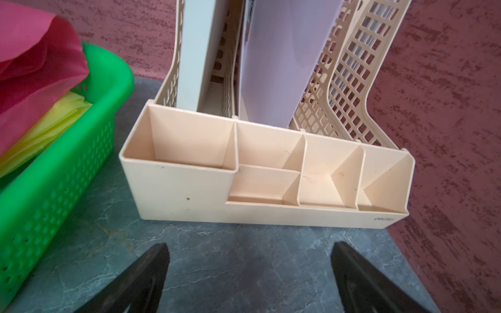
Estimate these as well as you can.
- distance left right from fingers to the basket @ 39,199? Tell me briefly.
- Approximately 0.112 meters to the left.
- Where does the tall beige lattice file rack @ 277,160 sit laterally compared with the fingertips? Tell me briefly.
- 0.036 meters to the right.
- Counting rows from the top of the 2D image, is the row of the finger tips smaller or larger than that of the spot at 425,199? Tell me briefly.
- The row number is larger for the finger tips.
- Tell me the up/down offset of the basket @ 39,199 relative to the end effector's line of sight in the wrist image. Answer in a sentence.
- That's 0.026 meters up, gripper frame.
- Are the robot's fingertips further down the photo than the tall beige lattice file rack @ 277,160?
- Yes.
